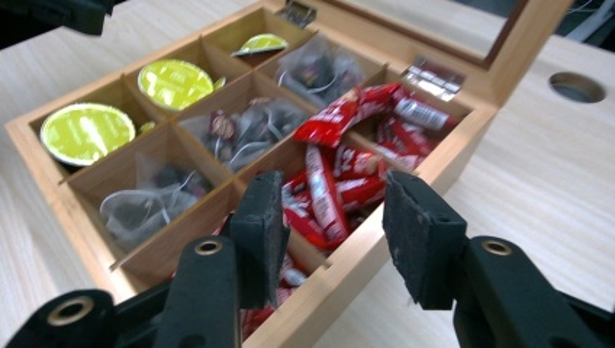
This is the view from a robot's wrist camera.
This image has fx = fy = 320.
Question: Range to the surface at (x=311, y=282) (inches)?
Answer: 5.4 inches

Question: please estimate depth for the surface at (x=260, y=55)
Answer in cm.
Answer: 24.2 centimeters

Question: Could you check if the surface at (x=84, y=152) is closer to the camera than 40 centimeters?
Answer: yes

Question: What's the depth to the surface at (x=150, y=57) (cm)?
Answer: 24.7 centimeters

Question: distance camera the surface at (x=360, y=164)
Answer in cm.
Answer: 18.0 centimeters

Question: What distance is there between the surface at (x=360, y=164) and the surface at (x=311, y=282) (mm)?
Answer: 74 millimeters

